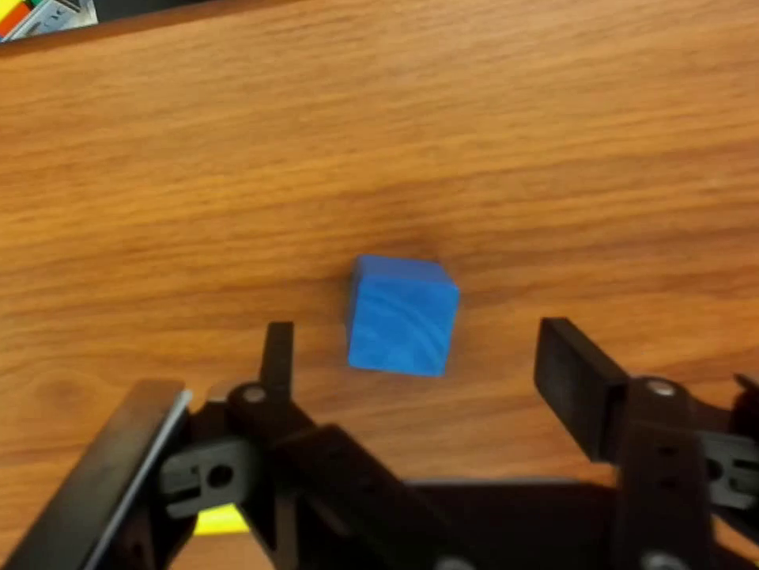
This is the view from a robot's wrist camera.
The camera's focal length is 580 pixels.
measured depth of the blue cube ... 0.184 meters.
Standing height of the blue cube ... 0.035 meters.
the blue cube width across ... 0.033 meters.
